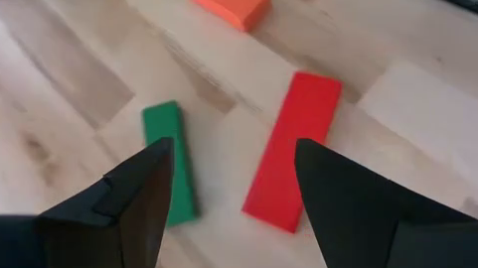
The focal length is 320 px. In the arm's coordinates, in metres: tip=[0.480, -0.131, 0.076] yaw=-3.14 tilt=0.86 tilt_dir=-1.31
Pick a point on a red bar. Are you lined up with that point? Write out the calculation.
Red bar: pixel (273, 204)
Spot straight below the gripper: (268, 192)
Gap right in the picture ≈ 0.002 m
Gap up in the picture ≈ -0.007 m
Picture right, in the arm's axes = (cos(yaw), sin(yaw)) = (cos(-3.14), sin(-3.14)) = (-1.000, -0.002)
Picture up, in the arm's axes = (-sin(yaw), cos(yaw)) = (0.002, -1.000)
Move = gap right * picture right + gap up * picture up = 0.002 * (-1.000, -0.002) + (-0.007) * (0.002, -1.000) = (-0.002, 0.007) m
New position = tip + move = (0.480, -0.131) + (-0.002, 0.007) = (0.478, -0.124) m
Distance to move = sqrt((-0.002)^2 + 0.007^2) = 0.007 m
Lined up (within 0.02 m)? 0.007 < 0.02, so yes
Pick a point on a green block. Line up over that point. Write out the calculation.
Green block: pixel (163, 125)
Spot straight below the gripper: (268, 192)
Gap right in the picture ≈ -0.063 m
Gap up in the picture ≈ 0.044 m
Picture right, in the arm's axes = (cos(yaw), sin(yaw)) = (cos(-3.14), sin(-3.14)) = (-1.000, -0.002)
Picture up, in the arm's axes = (-sin(yaw), cos(yaw)) = (0.002, -1.000)
Move = gap right * picture right + gap up * picture up = -0.063 * (-1.000, -0.002) + 0.044 * (0.002, -1.000) = (0.063, -0.044) m
New position = tip + move = (0.480, -0.131) + (0.063, -0.044) = (0.543, -0.175) m
Distance to move = sqrt(0.063^2 + (-0.044)^2) = 0.077 m
Lined up before the move (within 0.02 m)? 0.077 >= 0.02, so no
